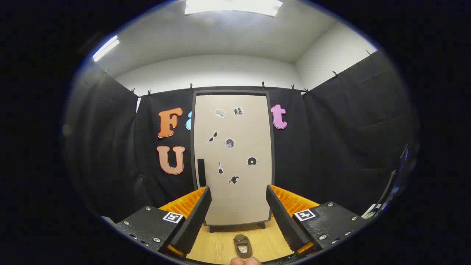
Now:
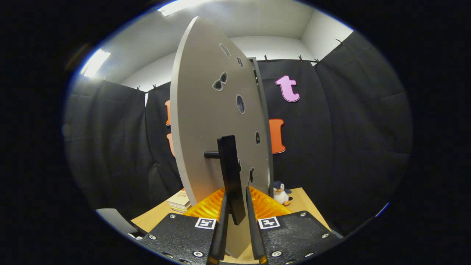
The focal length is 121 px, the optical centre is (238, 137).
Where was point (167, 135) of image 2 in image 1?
[158, 147]
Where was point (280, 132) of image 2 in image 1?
hidden
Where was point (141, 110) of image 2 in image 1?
[131, 116]
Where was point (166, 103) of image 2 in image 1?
[161, 113]
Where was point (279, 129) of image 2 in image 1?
hidden
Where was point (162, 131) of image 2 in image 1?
[151, 143]
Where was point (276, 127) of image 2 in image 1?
hidden
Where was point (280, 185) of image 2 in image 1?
hidden
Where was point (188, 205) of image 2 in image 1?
hidden
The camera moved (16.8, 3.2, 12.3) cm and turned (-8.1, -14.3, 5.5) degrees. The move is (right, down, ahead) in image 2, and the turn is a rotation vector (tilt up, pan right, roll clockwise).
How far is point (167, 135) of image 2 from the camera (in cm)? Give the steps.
In image 1: (158, 147)
Lens distortion: too large to triangulate
Estimated depth ≈ 98.8 cm
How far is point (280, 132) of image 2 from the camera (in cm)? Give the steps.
In image 1: hidden, so can't triangulate
Estimated depth ≈ 80.8 cm
